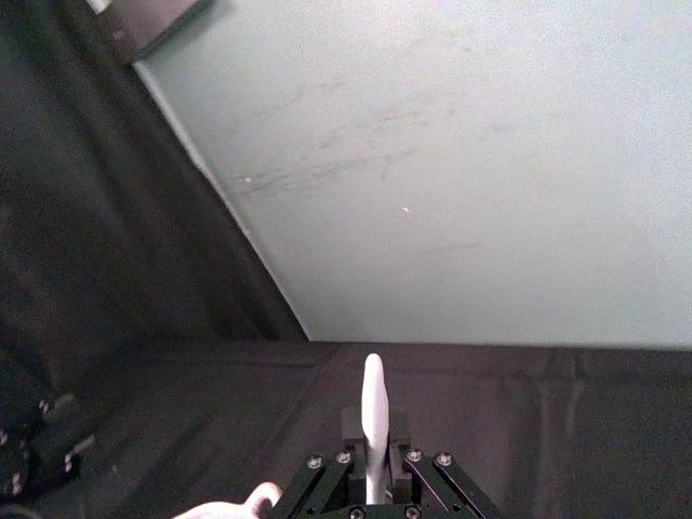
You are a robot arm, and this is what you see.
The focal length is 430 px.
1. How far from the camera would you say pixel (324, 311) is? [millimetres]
Looks like 1043 mm.
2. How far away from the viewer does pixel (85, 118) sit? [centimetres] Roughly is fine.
82 cm or so.
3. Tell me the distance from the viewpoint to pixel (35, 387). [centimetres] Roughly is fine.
Roughly 81 cm.
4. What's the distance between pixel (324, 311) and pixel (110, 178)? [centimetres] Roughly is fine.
I get 55 cm.
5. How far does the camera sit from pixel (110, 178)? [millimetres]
855 mm from the camera.
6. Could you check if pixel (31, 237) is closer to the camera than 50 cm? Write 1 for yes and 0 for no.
0
